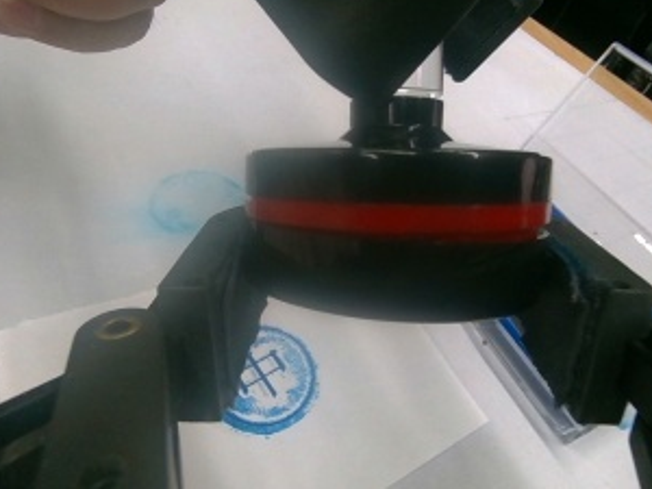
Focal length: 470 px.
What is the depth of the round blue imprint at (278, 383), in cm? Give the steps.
Physical size ≈ 3.9 cm
Opposite edges: (260, 433), (296, 338)
Apparent size = √((296 - 260)² + (433 - 338)²) = 102 px
Depth = focal length · physical size / apparent size = 470 · 3.9 / 102 = 18.0 cm
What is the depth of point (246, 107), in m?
0.290
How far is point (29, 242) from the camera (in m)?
0.193
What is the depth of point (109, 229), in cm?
20.6
